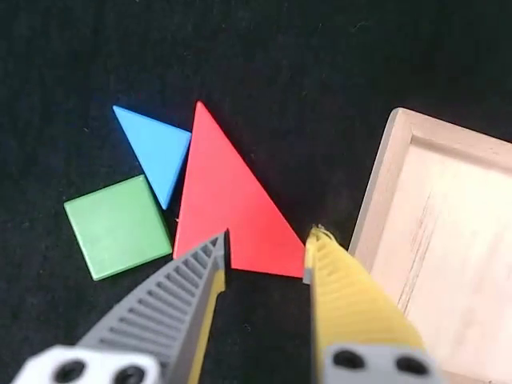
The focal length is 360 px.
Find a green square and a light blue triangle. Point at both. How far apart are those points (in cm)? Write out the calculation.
Green square: pixel (118, 226), depth ≈ 15.2 cm
Light blue triangle: pixel (156, 147), depth ≈ 15.2 cm
Gap across the image ≈ 3.6 cm
Depth gap = 15.2 − 15.2 = 0.0 cm
Total distance = √(gap across the image² + depth gap²) = √(3.6² + 0.0²) = 3.6 cm
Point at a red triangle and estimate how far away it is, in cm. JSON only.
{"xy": [228, 208], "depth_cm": 15.4}
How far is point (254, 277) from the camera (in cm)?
16.5
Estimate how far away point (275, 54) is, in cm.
16.2
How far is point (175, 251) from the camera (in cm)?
15.4
